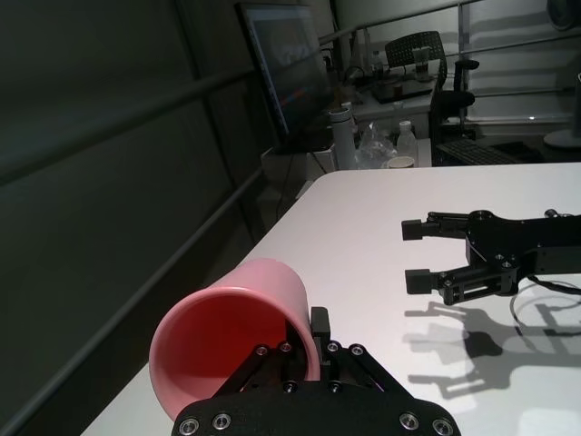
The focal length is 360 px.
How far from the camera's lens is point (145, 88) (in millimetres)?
1028

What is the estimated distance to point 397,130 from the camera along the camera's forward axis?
131.6 centimetres

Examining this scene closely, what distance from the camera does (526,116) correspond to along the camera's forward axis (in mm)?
2575

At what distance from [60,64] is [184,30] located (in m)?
0.493

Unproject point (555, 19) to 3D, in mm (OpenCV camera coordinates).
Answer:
(1525, -1127, 2013)

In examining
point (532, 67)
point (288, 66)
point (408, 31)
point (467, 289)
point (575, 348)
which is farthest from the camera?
point (408, 31)

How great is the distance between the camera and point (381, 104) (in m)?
1.436

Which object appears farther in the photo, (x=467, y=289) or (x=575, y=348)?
(x=575, y=348)

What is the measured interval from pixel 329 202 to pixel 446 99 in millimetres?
2238

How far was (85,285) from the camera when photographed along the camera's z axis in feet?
2.770

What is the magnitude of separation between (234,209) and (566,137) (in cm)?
231.0

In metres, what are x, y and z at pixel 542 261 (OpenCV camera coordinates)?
(0.189, 0.032, 0.261)

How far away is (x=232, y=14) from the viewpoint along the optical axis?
4.721 ft

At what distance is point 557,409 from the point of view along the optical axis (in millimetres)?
269

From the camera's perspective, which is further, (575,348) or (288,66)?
(288,66)

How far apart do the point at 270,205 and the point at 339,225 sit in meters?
0.661

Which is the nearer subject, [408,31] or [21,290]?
[21,290]

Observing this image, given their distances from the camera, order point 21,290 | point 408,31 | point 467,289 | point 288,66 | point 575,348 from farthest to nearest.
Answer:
point 408,31 → point 288,66 → point 21,290 → point 575,348 → point 467,289

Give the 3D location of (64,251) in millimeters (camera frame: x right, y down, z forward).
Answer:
(-501, 76, 795)

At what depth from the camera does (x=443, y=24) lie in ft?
8.395

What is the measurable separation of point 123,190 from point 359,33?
2.592 m

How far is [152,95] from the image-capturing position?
41.39 inches

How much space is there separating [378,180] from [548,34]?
8.072ft
